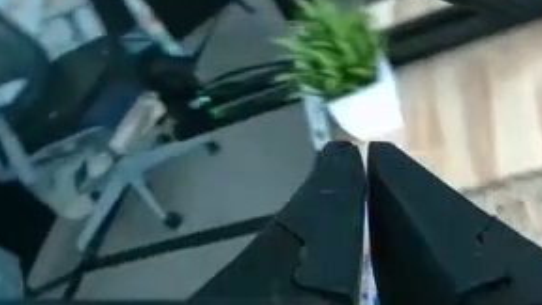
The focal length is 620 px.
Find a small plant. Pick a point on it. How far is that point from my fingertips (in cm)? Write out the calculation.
Where the fingertips would meet: at (375, 173), depth ≈ 10.9 cm
Small plant: at (330, 46), depth ≈ 60.9 cm
Forward = object depth - fingertip depth = 60.9 - 10.9 = 50.0 cm
Right of the fingertips ≈ 0.3 cm
Down from the fingertips ≈ -4.1 cm
Straight-line distance = √(forward² + right² + down²) = √(50.0² + 0.3² + (-4.1)²) = 50.2 cm
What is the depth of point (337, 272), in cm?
6.3
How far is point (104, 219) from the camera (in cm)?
239.8
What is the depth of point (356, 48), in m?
0.613
